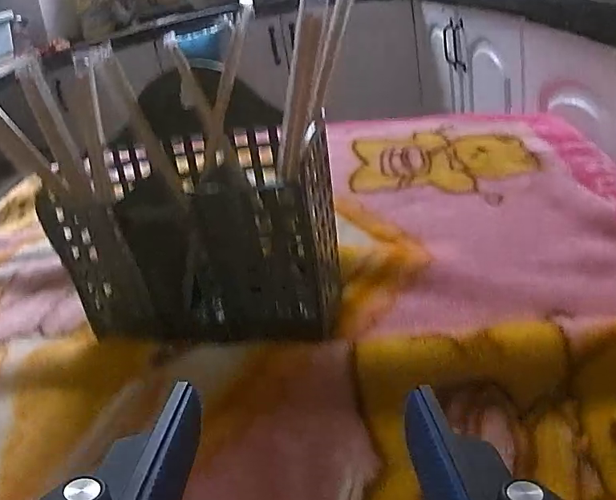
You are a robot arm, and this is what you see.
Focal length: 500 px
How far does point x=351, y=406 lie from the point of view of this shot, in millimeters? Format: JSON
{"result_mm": 244}
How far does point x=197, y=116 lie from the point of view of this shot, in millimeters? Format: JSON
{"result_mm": 301}
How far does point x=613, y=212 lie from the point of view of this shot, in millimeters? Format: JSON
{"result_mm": 356}
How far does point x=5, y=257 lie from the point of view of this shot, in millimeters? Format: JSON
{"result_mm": 477}
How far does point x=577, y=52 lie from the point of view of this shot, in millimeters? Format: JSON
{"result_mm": 518}
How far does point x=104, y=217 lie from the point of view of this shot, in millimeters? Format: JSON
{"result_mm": 272}
